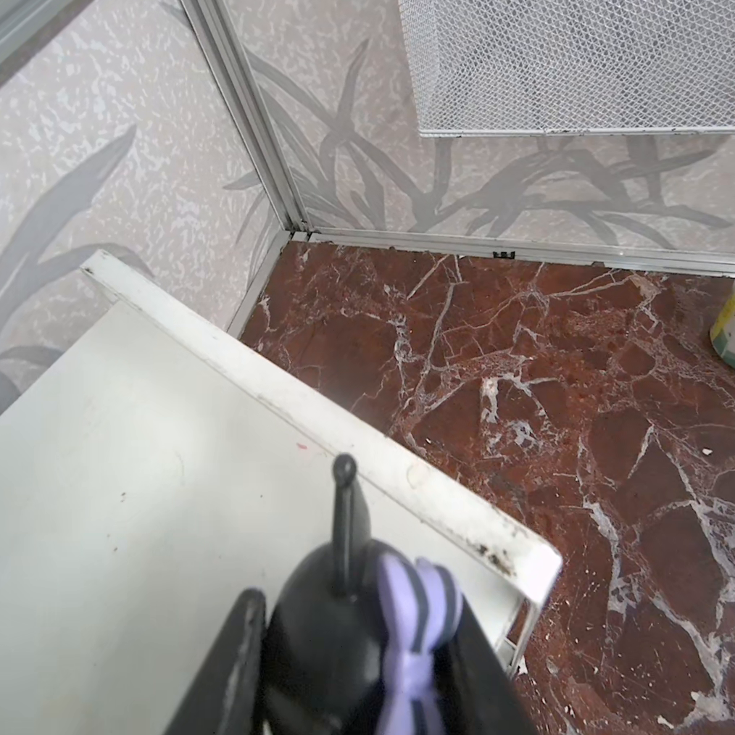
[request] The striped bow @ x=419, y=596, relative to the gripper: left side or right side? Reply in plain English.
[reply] Measured against the claw, the striped bow @ x=419, y=596 lies right.
